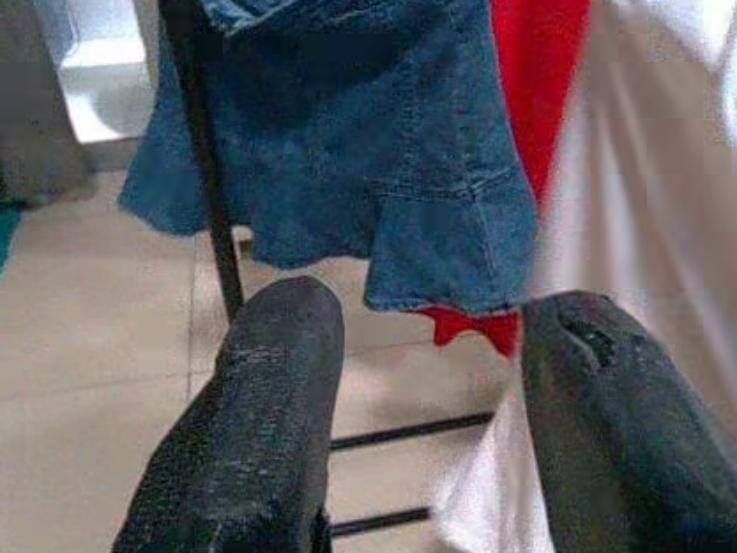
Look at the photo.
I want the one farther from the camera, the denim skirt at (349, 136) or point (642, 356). denim skirt at (349, 136)
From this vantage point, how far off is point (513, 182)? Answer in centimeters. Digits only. 58.0
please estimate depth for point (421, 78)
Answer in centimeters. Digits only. 55.1
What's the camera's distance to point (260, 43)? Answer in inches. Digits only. 22.5
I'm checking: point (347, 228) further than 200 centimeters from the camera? Nope.
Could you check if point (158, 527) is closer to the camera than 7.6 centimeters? Yep.
